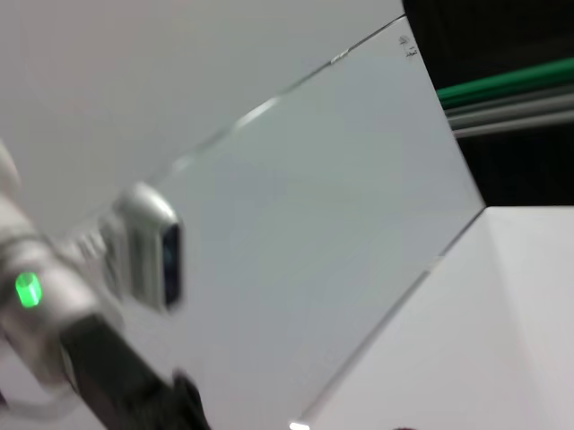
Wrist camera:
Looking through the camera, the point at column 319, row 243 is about eighty-one centimetres away.
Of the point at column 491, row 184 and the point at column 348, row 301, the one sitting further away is the point at column 491, row 184.
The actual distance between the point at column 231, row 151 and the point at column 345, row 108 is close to twenty-one centimetres.
